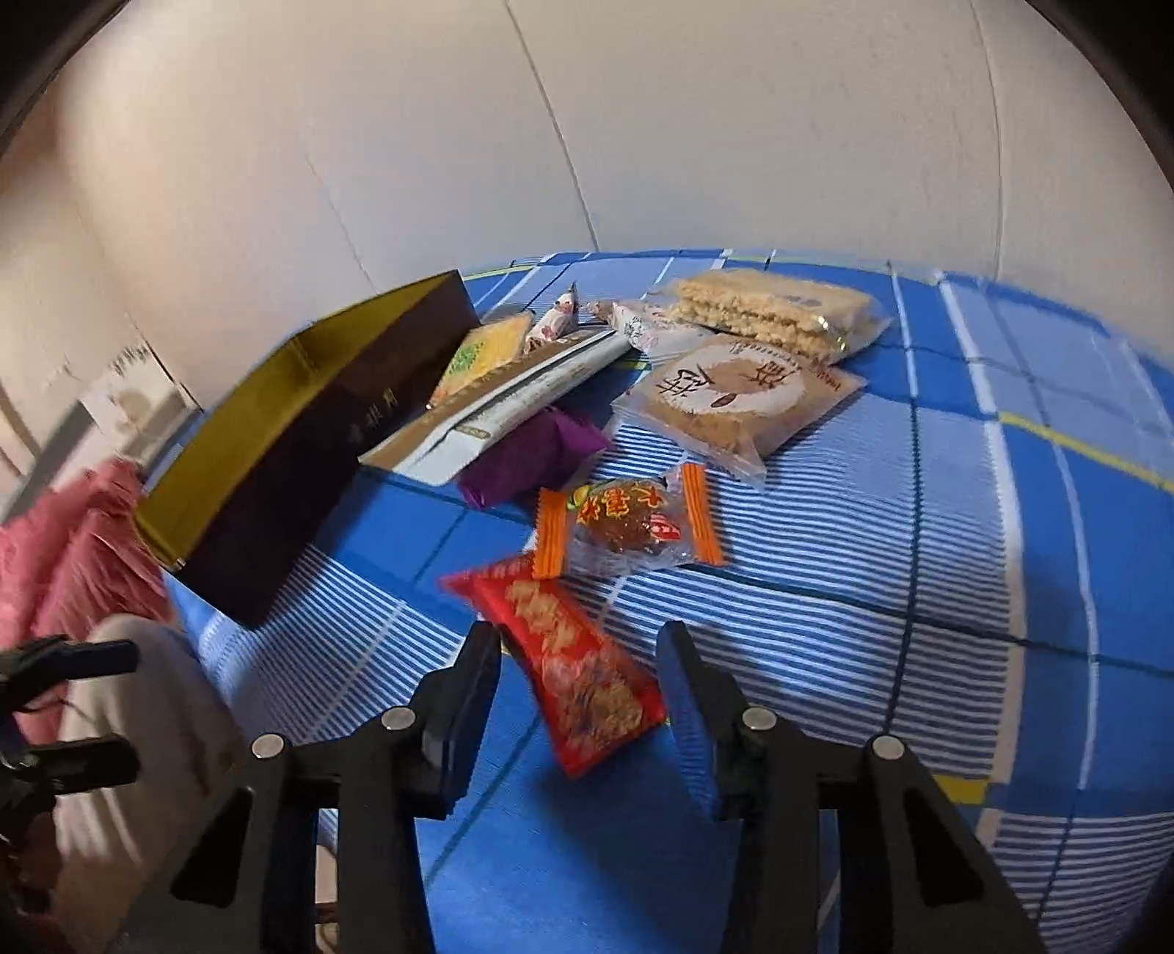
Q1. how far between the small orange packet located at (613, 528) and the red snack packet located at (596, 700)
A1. Approximately 2.2 inches.

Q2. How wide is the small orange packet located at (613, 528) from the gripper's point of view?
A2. About 1.2 inches.

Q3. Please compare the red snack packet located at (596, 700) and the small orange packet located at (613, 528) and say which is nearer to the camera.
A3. The red snack packet is closer.

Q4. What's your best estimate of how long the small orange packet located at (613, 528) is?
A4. I make the small orange packet located at (613, 528) about 2.3 inches.

